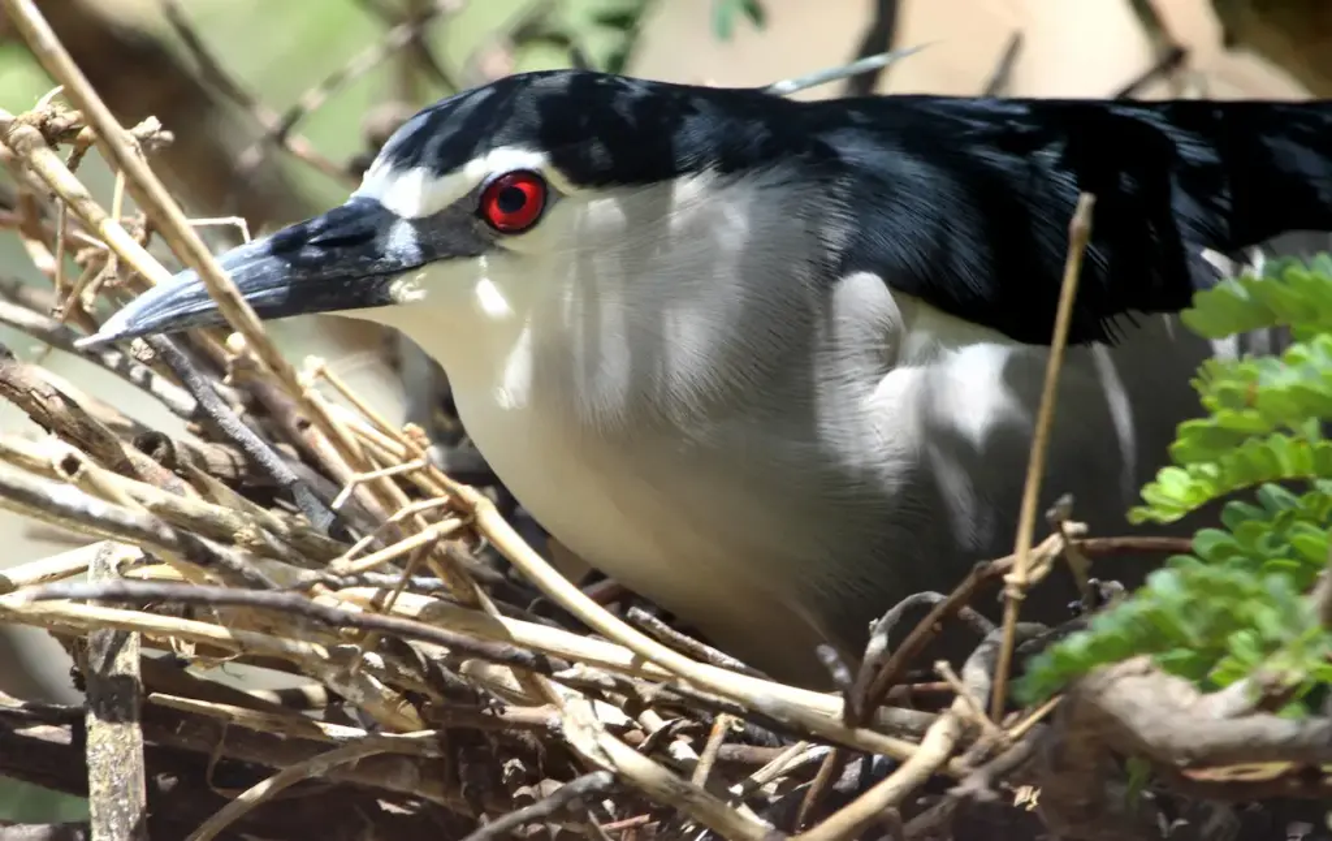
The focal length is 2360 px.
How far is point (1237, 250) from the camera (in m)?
0.636
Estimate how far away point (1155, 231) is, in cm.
62.4
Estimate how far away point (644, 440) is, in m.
0.608
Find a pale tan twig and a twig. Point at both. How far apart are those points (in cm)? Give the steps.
Pale tan twig: pixel (1042, 445), depth ≈ 49.0 cm
Twig: pixel (292, 609), depth ≈ 48.2 cm
Offset across the image ≈ 15.8 cm
Depth offset = 49.0 - 48.2 = 0.8 cm
Total distance = √(offset across the image² + depth offset²) = √(15.8² + 0.8²) = 15.8 cm
